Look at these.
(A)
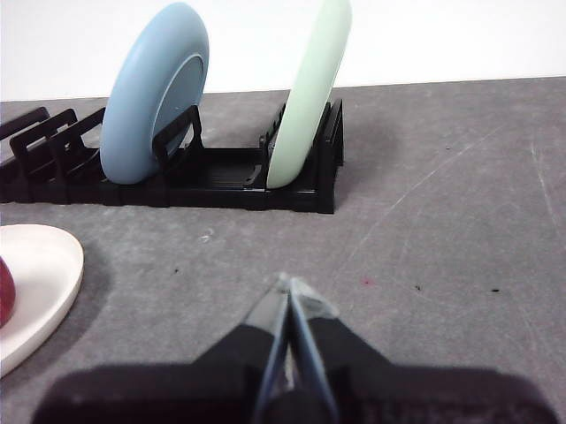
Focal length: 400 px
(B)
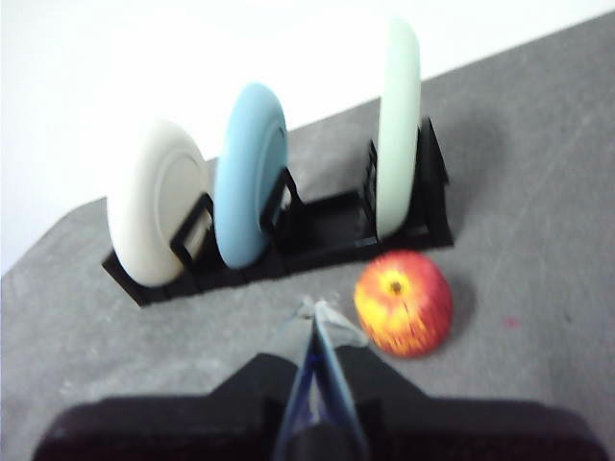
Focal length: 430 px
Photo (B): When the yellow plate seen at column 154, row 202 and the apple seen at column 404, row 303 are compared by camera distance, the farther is the yellow plate.
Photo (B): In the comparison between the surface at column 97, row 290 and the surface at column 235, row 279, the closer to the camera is the surface at column 235, row 279.
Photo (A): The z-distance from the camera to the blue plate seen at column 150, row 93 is 13.8 inches.
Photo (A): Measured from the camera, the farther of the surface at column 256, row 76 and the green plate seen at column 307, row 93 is the surface at column 256, row 76.
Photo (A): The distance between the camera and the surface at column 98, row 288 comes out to 13.0 inches.
